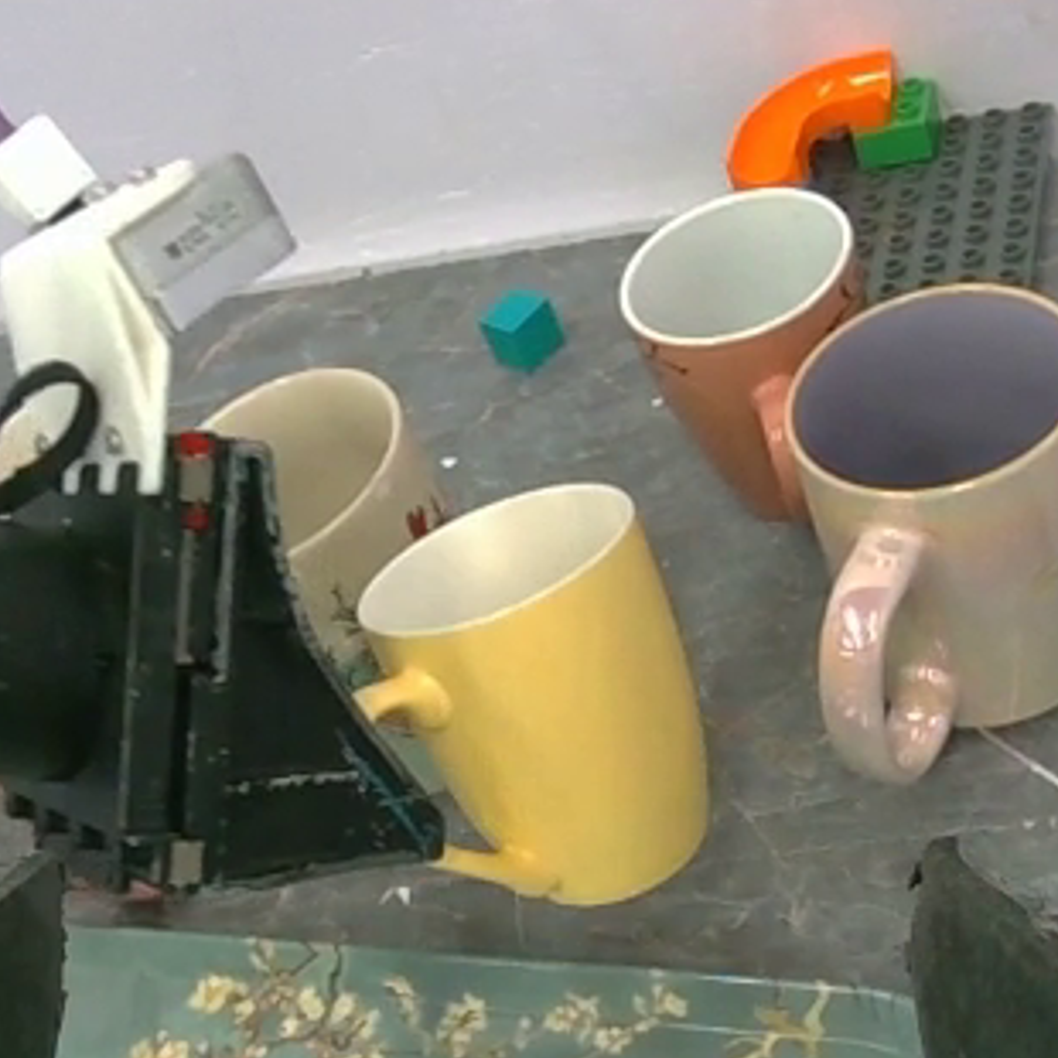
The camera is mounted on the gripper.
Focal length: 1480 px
Prompt: Would moving the gripper leftward in the image take it from the yellow mug at pixel (564, 687) toward the pink-handled mug at pixel (953, 493)?
(A) yes
(B) no
Response: B

Prompt: If the photo were cut vertically halfway between the pink-handled mug at pixel (953, 493) and the yellow mug at pixel (564, 687), would the yellow mug at pixel (564, 687) be on the left or right piece?
(A) left
(B) right
Response: A

